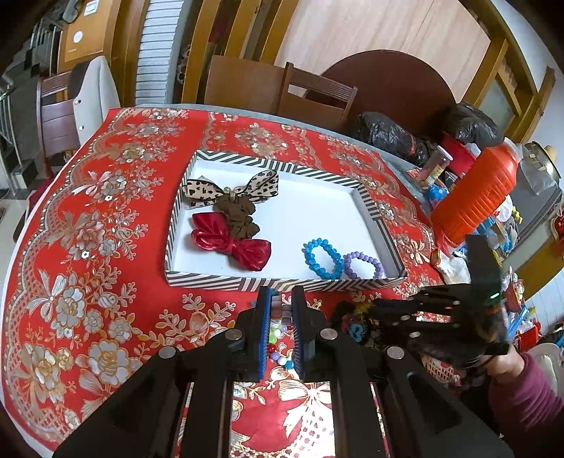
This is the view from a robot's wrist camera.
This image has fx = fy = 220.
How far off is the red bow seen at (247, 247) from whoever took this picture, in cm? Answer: 26.2
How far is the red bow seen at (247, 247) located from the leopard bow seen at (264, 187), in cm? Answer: 10.7
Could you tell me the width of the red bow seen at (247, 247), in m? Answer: 0.049
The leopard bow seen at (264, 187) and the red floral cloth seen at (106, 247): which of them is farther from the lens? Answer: leopard bow
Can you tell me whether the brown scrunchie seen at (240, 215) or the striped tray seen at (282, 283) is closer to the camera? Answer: striped tray
